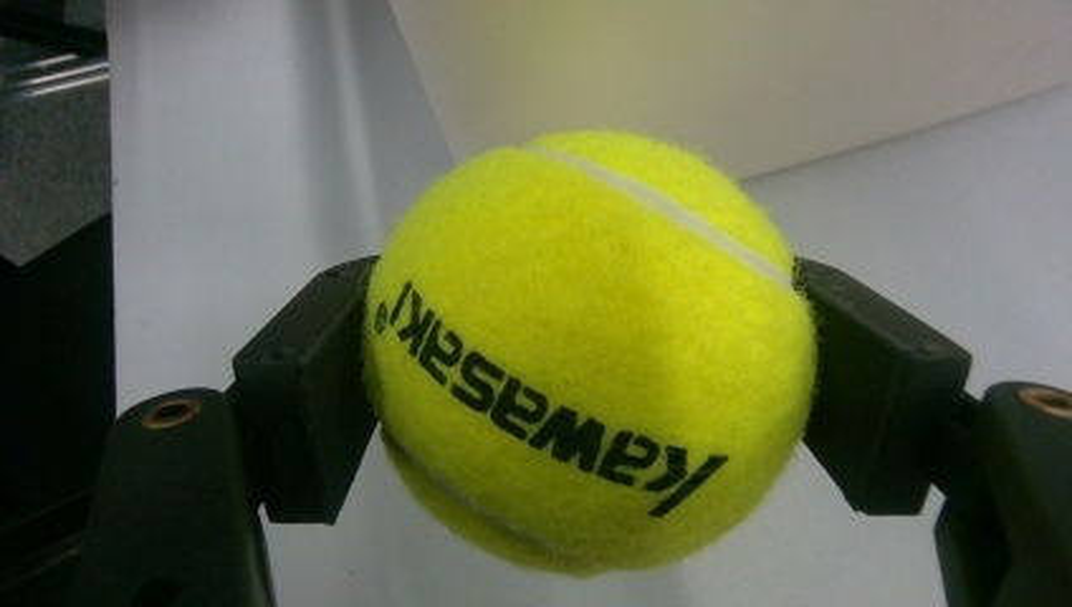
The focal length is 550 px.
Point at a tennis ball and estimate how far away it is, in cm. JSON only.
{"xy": [590, 332], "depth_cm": 6.4}
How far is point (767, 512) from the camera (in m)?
0.161
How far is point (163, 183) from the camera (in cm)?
20.6
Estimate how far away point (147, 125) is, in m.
0.215
